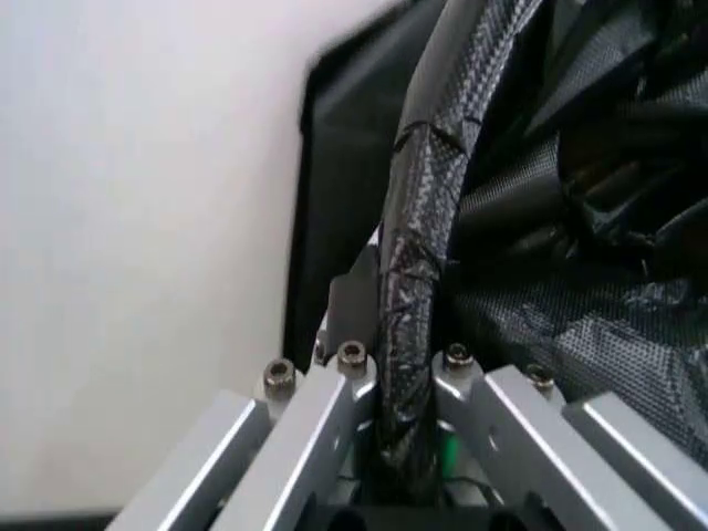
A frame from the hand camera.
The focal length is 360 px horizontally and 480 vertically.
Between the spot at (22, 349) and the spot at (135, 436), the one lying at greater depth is the spot at (135, 436).
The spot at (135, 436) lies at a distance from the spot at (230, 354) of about 0.13 m.
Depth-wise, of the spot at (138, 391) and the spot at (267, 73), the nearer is the spot at (267, 73).
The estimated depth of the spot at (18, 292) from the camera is 0.31 m.
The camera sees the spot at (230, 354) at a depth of 0.39 m.
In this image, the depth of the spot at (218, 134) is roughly 0.32 m.
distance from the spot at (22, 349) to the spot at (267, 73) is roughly 0.30 m
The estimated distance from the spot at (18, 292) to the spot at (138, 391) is 0.12 m.
